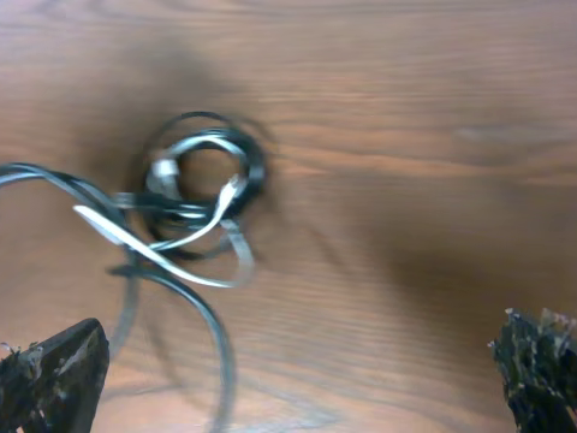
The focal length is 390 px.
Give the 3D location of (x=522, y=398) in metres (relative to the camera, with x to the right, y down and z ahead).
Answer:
(0.049, 0.038, 0.080)

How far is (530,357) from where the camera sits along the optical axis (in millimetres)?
77

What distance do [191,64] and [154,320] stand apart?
0.274 meters

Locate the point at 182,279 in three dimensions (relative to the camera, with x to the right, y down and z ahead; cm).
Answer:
(-8.6, 5.1, 31.6)

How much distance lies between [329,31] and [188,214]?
0.780 feet

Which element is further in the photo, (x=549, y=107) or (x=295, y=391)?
(x=549, y=107)

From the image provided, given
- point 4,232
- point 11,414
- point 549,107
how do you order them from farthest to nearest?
point 4,232
point 549,107
point 11,414

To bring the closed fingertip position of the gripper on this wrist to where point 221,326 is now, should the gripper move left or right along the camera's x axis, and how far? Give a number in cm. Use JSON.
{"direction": "left", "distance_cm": 5.1}

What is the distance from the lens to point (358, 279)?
0.284 m

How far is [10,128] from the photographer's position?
446 mm

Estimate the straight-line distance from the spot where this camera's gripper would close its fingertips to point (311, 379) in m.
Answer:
0.184

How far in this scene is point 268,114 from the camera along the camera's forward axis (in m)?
0.369

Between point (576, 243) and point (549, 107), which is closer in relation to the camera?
point (576, 243)

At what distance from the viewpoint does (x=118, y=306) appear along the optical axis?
0.318 metres

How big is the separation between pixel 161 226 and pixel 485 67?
314 millimetres

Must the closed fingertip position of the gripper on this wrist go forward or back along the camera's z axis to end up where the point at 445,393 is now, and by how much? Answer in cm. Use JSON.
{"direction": "forward", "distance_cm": 14.6}

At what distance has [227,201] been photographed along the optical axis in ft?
1.055

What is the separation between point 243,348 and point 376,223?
0.445 feet

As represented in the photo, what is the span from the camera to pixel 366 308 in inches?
10.77

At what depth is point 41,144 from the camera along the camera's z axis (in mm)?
422

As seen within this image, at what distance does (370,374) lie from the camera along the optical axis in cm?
25.5

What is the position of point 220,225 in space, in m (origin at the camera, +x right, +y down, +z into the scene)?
(-0.057, 0.007, 0.328)

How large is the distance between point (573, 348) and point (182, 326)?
0.893ft

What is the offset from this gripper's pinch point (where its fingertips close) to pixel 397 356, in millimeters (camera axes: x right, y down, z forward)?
(71, 58, 161)

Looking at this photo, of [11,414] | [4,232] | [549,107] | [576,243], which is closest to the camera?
[11,414]

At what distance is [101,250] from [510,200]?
337mm
